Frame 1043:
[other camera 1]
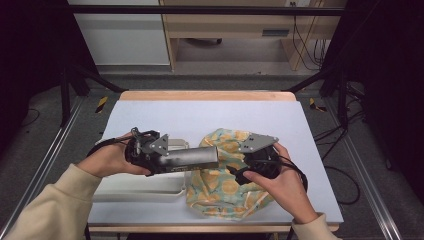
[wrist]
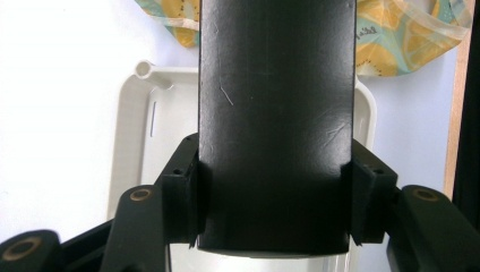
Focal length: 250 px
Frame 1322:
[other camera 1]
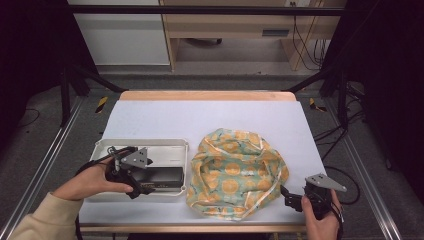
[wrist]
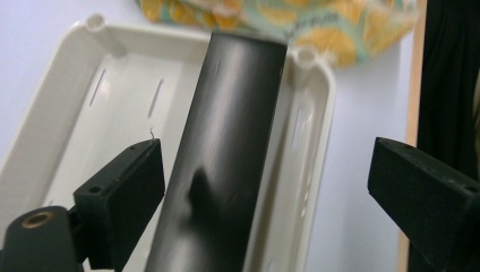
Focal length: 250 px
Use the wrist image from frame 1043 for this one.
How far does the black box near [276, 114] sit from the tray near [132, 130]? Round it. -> As the crow flies, the tray near [132, 130] to the black box near [276, 114] is 19 centimeters.
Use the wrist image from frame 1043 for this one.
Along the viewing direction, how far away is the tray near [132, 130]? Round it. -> In camera coordinates, the tray near [132, 130] has a depth of 23 centimeters.
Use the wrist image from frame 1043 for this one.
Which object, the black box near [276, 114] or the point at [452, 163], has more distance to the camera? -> Between the point at [452, 163] and the black box near [276, 114], the one that lies farther from the camera is the point at [452, 163].
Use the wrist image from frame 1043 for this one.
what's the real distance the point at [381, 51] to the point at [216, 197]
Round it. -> The direct distance between the point at [381, 51] and the point at [216, 197] works out to 16 centimeters.
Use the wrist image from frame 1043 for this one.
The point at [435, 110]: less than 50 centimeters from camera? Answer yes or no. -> Yes
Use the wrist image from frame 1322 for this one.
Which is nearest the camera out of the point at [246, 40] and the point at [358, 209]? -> Measured from the camera, the closer of the point at [246, 40] and the point at [358, 209] is the point at [246, 40].
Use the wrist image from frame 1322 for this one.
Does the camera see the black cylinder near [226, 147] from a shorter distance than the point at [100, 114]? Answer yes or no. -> Yes
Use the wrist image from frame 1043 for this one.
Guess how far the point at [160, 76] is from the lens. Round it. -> The point at [160, 76] sits 21 centimeters from the camera.
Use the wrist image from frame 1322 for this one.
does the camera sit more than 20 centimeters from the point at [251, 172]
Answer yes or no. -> No
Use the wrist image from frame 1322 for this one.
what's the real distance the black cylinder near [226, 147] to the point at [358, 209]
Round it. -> The black cylinder near [226, 147] and the point at [358, 209] sit about 11 centimeters from each other.
